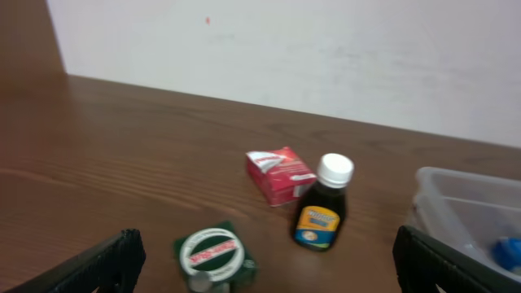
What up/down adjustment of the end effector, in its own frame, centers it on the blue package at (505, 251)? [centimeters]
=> Down by 16.2 cm
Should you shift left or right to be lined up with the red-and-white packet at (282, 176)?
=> Right
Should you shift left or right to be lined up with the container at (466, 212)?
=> Right
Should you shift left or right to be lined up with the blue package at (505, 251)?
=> Right
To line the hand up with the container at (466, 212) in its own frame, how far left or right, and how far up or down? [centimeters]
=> Right by 23.3 cm / down by 12.6 cm
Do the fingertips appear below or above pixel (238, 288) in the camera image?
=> Above
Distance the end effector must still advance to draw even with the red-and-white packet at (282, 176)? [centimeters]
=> About 22.2 cm
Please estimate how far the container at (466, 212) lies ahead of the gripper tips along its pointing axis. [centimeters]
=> About 16.6 cm
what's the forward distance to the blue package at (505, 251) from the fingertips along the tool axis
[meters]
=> About 0.143 m
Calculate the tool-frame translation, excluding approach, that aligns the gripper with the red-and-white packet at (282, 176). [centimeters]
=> Right by 2.6 cm / down by 11.3 cm
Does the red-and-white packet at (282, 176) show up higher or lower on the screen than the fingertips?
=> Higher
